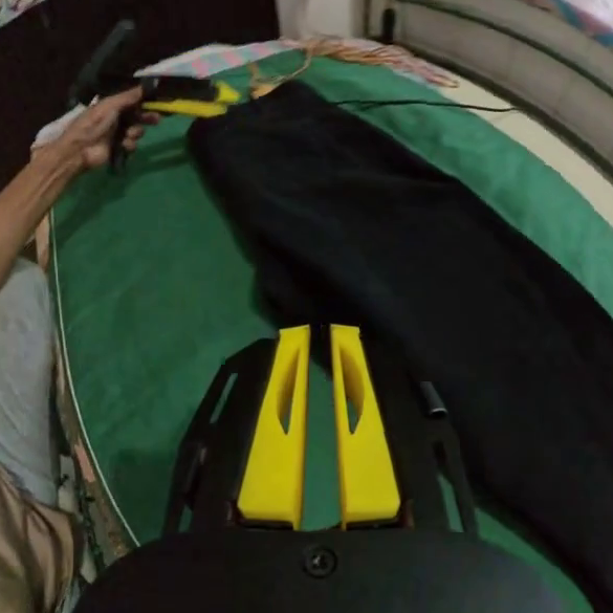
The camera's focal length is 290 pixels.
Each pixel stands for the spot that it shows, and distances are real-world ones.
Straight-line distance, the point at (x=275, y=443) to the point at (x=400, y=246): 25.6 cm.
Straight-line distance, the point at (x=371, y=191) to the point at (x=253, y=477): 32.2 cm.
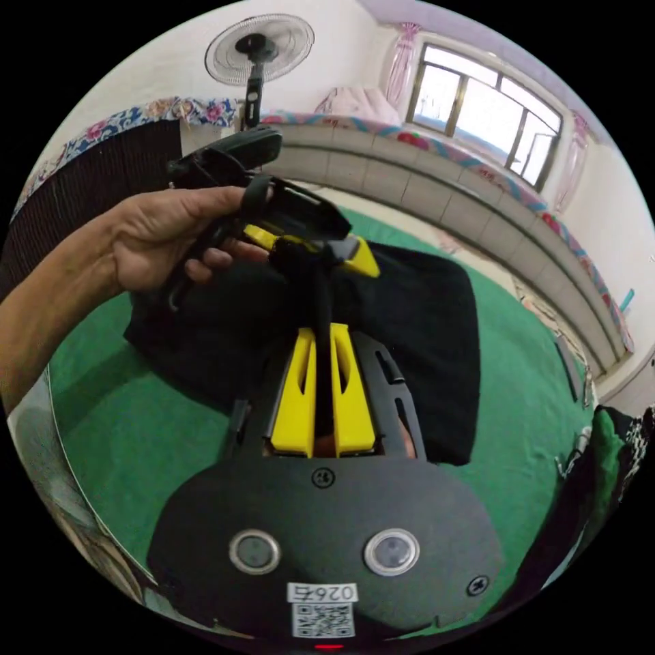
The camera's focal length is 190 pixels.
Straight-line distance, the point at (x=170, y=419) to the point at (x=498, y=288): 65.8 cm.
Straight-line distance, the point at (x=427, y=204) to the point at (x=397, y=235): 67.0 cm.
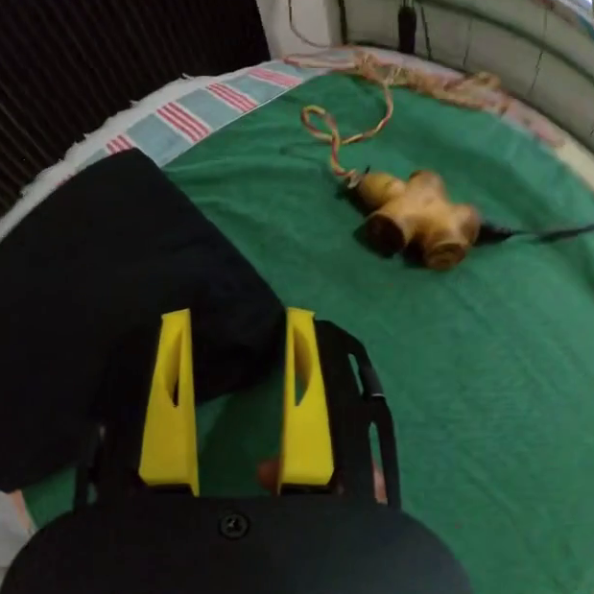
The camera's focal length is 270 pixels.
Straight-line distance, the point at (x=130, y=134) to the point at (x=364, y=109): 33.7 cm.
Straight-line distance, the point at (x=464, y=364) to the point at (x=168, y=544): 19.4 cm.
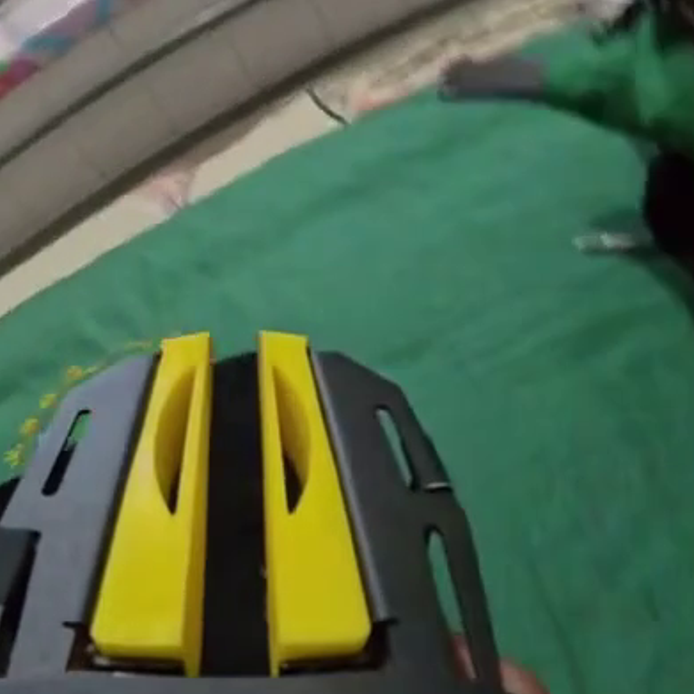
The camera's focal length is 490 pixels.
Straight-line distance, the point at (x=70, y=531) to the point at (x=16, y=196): 132.6 cm.
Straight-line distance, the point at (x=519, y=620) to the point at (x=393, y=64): 78.1 cm.
